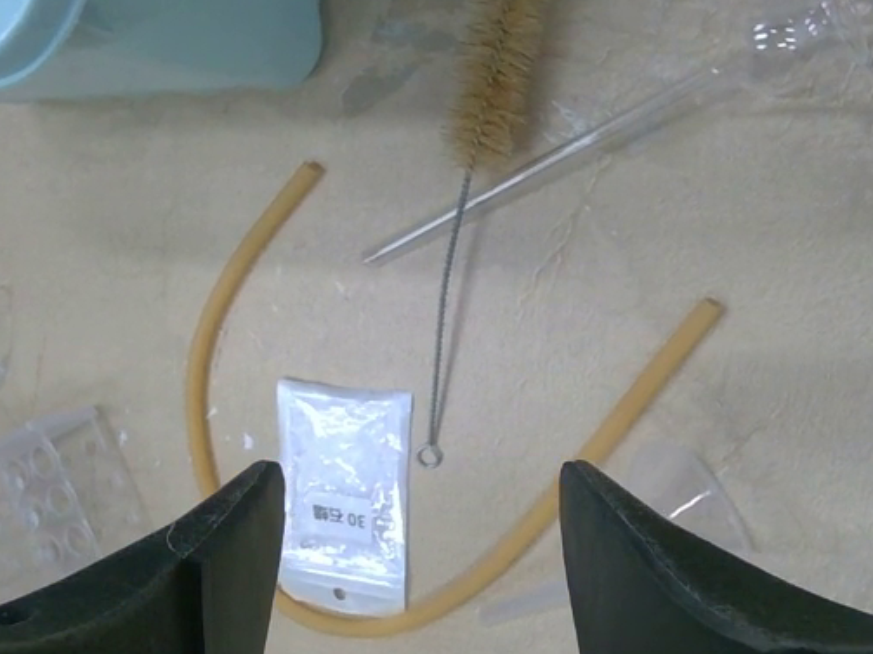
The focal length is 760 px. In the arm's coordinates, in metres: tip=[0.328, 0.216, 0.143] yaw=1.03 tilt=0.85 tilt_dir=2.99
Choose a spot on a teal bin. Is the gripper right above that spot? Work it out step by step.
Teal bin: pixel (7, 35)
Spot straight below the gripper: (570, 398)
Error right in the picture ≈ -0.082 m
Error up in the picture ≈ 0.088 m
Picture right, in the arm's axes = (cos(yaw), sin(yaw)) = (cos(1.03), sin(1.03)) = (0.515, 0.857)
Picture up, in the arm's axes = (-sin(yaw), cos(yaw)) = (-0.857, 0.515)
Move = error right × picture right + error up × picture up = -0.082 × (0.515, 0.857) + 0.088 × (-0.857, 0.515) = (-0.118, -0.025) m
New position = tip + move = (0.328, 0.216) + (-0.118, -0.025) = (0.210, 0.191) m
Length of the move = √((-0.118)² + (-0.025)²) = 0.121 m
Lined up (within 0.02 m)? 0.121 ≥ 0.02, so no
